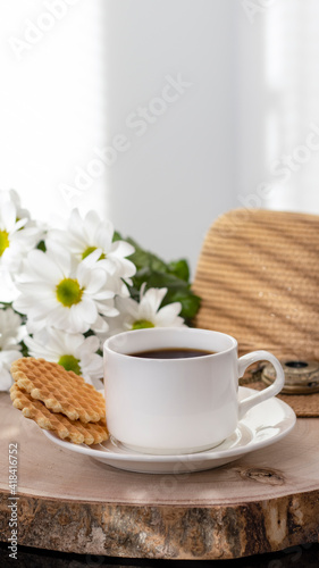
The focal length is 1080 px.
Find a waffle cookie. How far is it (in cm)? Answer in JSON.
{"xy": [58, 420], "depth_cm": 62.7}
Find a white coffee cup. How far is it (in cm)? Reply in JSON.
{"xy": [177, 389], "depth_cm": 60.8}
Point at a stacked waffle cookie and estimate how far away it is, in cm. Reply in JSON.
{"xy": [59, 401], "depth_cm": 64.1}
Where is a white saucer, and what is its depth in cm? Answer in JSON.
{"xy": [226, 452], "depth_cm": 60.0}
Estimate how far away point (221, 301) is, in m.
0.924
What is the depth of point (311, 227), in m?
0.878
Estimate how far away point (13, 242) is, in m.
0.788
